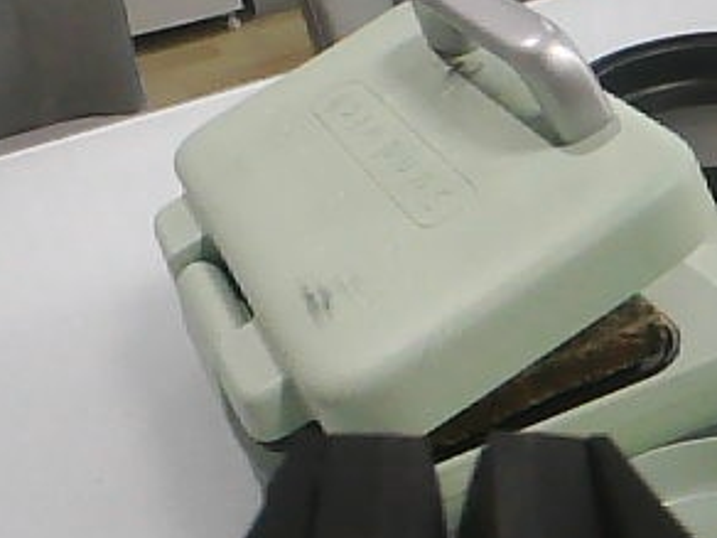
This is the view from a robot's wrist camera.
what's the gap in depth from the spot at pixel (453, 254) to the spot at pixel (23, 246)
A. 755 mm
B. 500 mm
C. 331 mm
C
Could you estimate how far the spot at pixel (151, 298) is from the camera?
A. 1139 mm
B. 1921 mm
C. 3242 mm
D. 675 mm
D
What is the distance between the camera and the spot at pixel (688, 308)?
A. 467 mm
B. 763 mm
A
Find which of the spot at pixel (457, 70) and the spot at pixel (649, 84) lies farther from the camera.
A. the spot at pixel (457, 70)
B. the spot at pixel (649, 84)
B
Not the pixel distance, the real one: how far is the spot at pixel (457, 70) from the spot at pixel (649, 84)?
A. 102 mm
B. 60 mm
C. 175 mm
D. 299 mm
C
